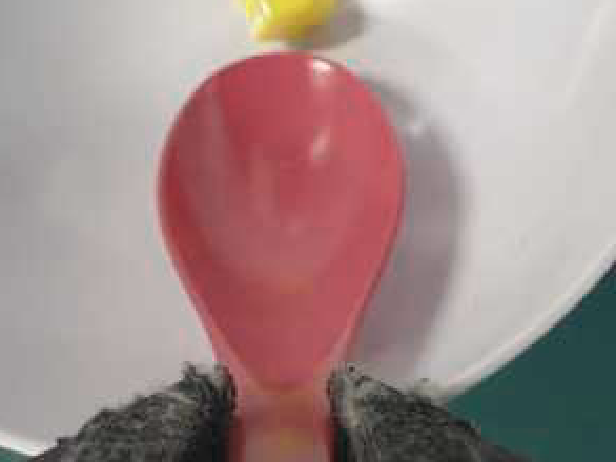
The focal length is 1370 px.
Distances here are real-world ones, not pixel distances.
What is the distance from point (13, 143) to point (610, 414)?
4.79 inches

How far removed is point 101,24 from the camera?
0.874 ft

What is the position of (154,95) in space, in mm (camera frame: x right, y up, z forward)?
(-29, 26, 265)

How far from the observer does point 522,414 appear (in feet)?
0.842

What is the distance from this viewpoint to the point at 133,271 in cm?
24.5

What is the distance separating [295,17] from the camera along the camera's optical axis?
0.252 metres

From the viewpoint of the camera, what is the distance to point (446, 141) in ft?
0.800

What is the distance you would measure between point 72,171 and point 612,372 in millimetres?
107

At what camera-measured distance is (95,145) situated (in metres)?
0.259

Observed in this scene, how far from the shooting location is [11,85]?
0.844ft

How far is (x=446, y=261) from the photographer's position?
0.226m

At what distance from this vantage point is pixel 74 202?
25.1cm

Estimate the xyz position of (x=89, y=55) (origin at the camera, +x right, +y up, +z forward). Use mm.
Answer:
(-42, 33, 265)

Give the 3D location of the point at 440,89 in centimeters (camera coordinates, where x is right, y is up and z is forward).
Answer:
(2.4, 2.5, 24.9)

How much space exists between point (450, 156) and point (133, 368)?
6.7 cm
